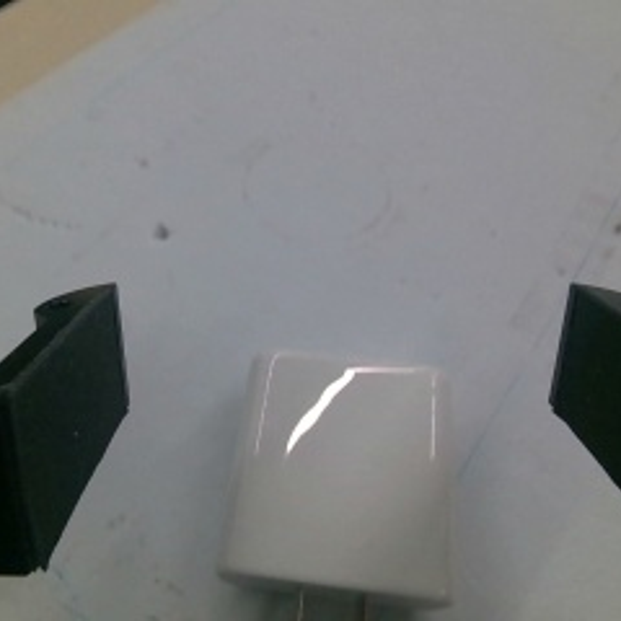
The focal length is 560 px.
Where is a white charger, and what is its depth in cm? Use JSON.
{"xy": [340, 503], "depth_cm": 11.1}
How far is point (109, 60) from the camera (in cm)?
22.6
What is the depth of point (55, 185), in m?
0.191
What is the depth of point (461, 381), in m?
0.155
